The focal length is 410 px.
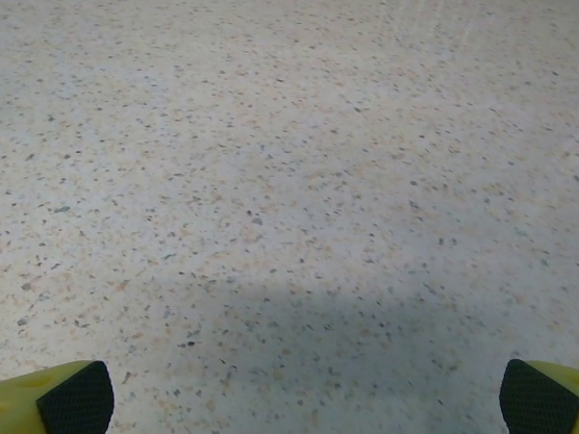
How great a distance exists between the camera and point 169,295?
186 millimetres

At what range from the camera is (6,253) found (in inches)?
7.78

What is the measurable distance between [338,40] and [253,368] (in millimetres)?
251

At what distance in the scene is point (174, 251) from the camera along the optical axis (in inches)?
7.89

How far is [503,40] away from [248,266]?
0.919 feet

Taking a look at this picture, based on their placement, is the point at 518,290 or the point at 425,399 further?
the point at 518,290

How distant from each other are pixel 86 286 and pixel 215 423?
87 millimetres

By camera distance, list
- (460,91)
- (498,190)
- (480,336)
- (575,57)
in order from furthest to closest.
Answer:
(575,57) > (460,91) > (498,190) > (480,336)

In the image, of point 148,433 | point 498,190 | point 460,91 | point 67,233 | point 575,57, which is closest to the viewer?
point 148,433

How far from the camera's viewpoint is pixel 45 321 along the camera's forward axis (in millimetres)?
178

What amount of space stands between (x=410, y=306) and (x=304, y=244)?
0.06m

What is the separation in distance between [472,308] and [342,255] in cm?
6.5

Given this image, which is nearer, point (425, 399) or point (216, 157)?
point (425, 399)

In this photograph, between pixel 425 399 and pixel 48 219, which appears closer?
pixel 425 399

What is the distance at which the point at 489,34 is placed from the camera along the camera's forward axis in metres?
0.33

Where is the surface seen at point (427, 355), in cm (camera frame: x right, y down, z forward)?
(6.0, 6.0, 17.2)

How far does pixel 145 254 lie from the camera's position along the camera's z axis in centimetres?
19.9

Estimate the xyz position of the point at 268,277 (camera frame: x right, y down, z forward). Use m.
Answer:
(-0.010, 0.029, 0.193)

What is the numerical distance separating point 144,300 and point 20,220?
0.08 meters

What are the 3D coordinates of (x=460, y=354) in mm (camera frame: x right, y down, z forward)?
(75, 60, 173)

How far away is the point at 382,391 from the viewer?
16.3cm

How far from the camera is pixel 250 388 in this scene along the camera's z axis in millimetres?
163

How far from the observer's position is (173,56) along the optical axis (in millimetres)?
294
